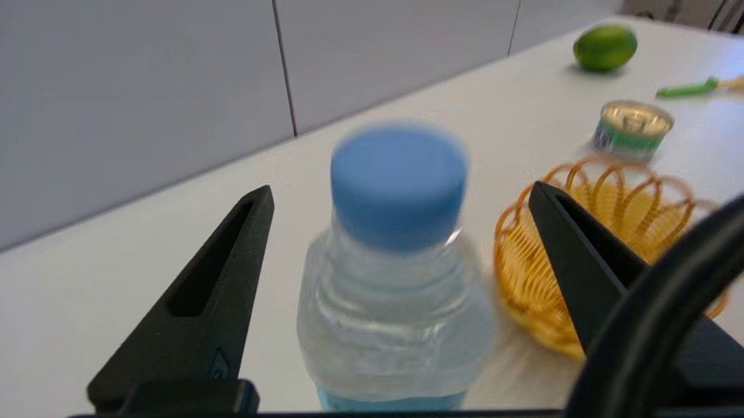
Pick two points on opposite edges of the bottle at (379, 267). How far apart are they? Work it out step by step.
Actual span ≈ 13.5 cm
Opposite edges: (305, 269), (480, 266)
Span in pixels = √((480 − 305)² + (269 − 266)²) = 175 px
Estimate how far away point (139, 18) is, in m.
0.286
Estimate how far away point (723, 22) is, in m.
1.510
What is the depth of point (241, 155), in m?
0.407
